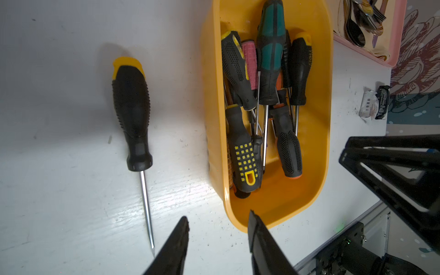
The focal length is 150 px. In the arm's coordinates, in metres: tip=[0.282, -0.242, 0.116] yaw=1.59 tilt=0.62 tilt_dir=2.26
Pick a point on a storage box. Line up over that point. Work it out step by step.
Storage box: pixel (319, 119)
Spot straight below the gripper: (178, 172)
Gap right in the image ≈ 0.171 m
Gap up in the image ≈ 0.057 m
Image right, in the arm's axes = (cos(yaw), sin(yaw)) = (cos(1.59), sin(1.59)) = (-0.019, 1.000)
Image up, in the arm's axes = (-sin(yaw), cos(yaw)) = (-1.000, -0.019)
Move = gap right · image right + gap up · image up = 0.171 · (-0.019, 1.000) + 0.057 · (-1.000, -0.019) = (-0.060, 0.170) m
Target = tip + move = (0.282, -0.242) + (-0.060, 0.170) = (0.222, -0.072) m
Length of the move = √((-0.060)² + 0.170²) = 0.180 m
Lined up already (within 0.02 m)? 0.180 ≥ 0.02, so no
